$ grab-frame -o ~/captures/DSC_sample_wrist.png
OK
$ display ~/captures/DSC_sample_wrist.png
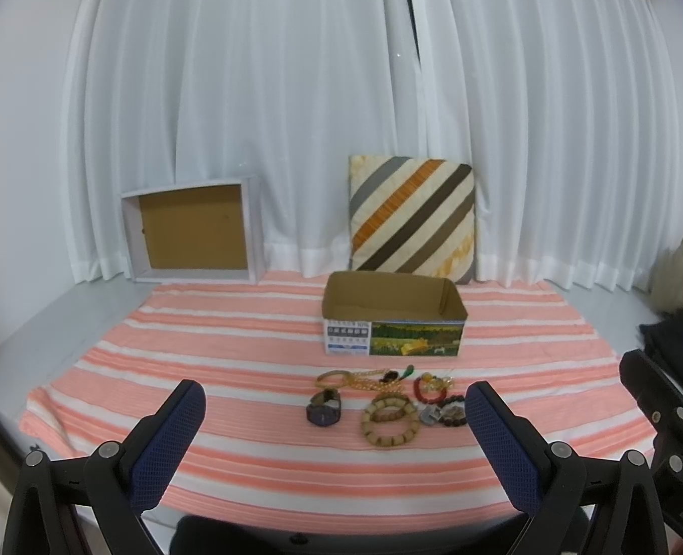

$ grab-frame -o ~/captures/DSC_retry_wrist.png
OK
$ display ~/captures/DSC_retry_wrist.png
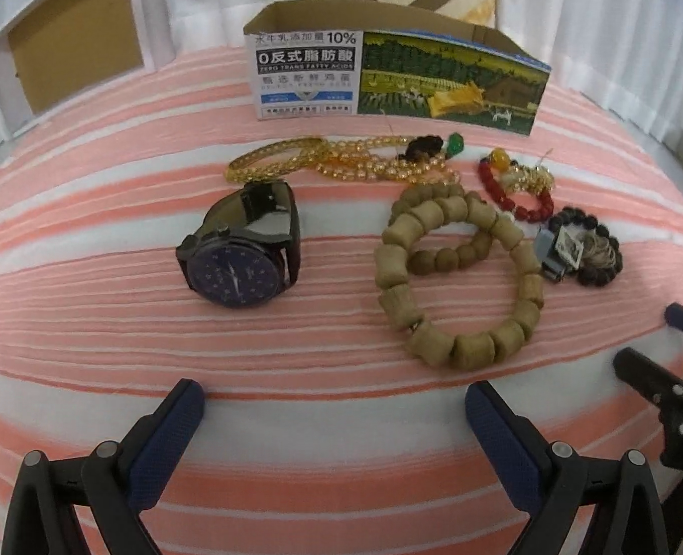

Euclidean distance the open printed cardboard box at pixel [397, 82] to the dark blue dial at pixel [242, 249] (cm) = 20
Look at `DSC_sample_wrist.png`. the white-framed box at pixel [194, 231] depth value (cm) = 93
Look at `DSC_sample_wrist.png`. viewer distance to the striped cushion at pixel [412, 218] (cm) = 86
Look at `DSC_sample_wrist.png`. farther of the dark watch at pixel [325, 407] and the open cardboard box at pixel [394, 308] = open cardboard box
